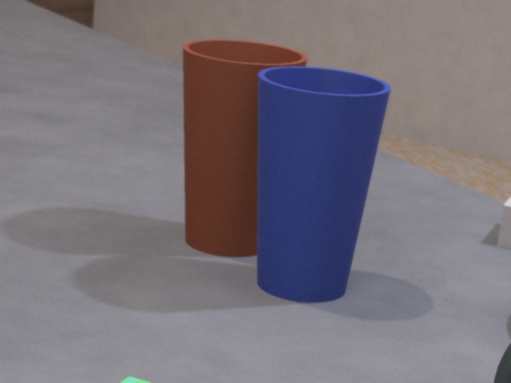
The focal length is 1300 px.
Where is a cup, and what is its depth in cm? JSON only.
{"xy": [314, 176], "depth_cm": 62.7}
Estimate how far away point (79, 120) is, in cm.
96.9
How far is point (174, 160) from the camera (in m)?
0.885
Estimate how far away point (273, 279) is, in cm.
65.4
